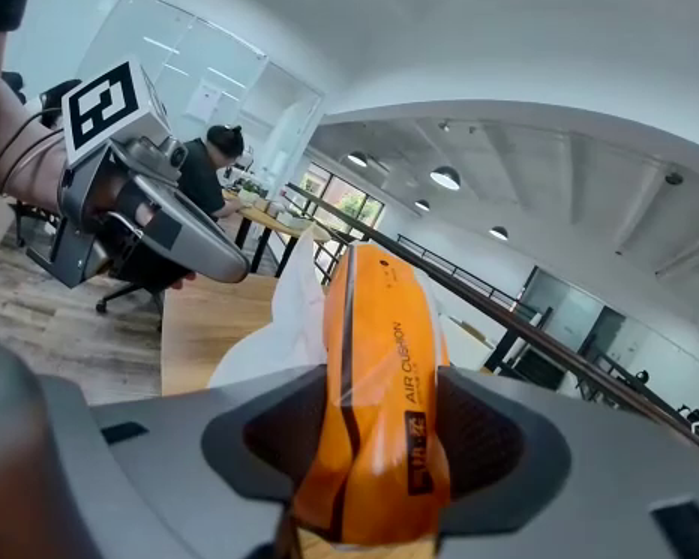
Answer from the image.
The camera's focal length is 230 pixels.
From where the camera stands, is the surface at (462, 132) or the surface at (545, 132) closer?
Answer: the surface at (545, 132)
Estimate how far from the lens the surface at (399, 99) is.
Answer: approximately 1.72 metres
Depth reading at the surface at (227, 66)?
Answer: approximately 2.00 metres
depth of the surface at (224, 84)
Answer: approximately 2.11 metres
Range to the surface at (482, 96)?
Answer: approximately 1.07 metres
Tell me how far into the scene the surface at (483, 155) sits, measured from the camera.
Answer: approximately 3.84 metres
